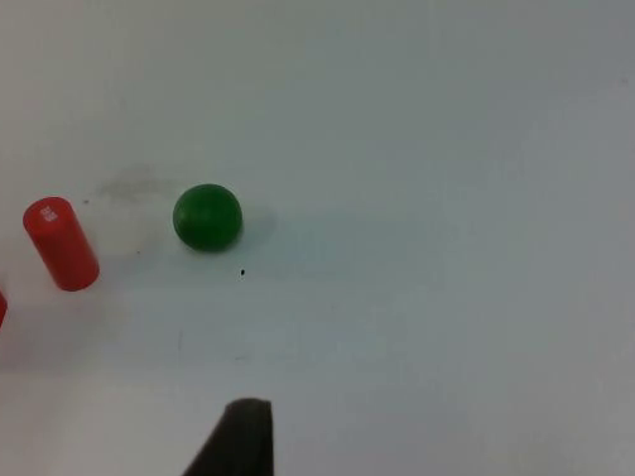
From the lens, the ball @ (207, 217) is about 19 in away.
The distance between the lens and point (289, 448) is 16 in.
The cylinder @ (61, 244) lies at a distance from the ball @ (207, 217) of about 3 in.
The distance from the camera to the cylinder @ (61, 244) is 18 in.
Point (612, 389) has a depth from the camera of 17 in.
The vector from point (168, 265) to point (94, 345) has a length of 3 in.
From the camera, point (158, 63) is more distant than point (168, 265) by 6 in.
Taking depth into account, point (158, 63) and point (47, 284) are 9 in apart.
